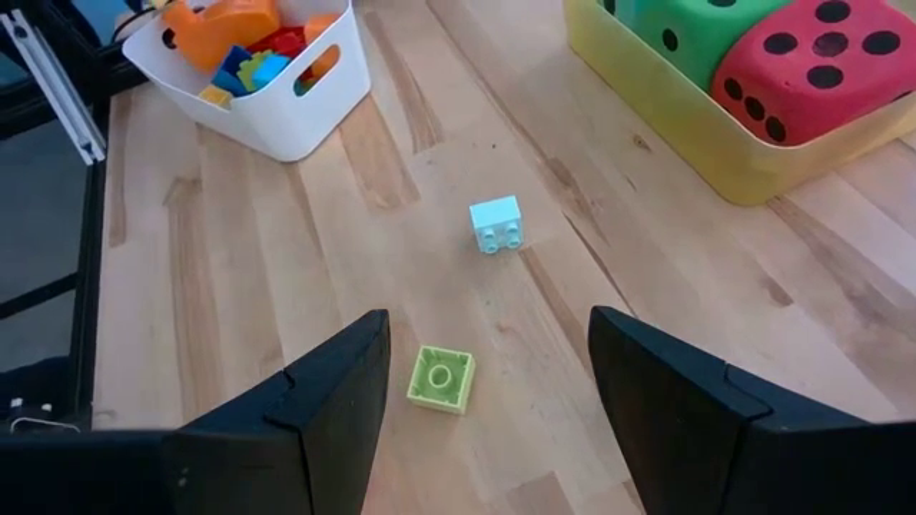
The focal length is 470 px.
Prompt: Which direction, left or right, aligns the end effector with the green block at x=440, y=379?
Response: left

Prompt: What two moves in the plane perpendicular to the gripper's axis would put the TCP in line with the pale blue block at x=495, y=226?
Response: right 16 millimetres; down 36 millimetres

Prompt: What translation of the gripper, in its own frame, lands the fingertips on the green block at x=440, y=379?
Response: left 20 millimetres; down 110 millimetres; forward 135 millimetres

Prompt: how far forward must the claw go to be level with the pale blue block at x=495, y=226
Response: 201 millimetres

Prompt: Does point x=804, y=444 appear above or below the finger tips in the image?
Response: below

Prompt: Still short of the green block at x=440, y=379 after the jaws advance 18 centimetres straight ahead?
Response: no

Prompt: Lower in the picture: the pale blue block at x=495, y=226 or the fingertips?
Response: the fingertips

